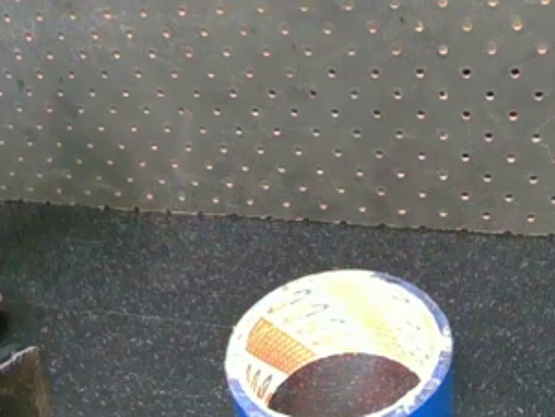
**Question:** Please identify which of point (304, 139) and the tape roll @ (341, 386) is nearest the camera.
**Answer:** The nearer one is the tape roll @ (341, 386).

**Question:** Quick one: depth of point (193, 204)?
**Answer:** About 45.8 cm.

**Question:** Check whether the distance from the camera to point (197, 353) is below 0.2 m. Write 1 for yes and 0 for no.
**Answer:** 0

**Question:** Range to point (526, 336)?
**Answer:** About 31.1 cm from the camera.

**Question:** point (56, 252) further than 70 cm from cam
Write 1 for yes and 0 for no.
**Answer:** 0

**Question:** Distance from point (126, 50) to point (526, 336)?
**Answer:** Estimated: 30.4 cm.

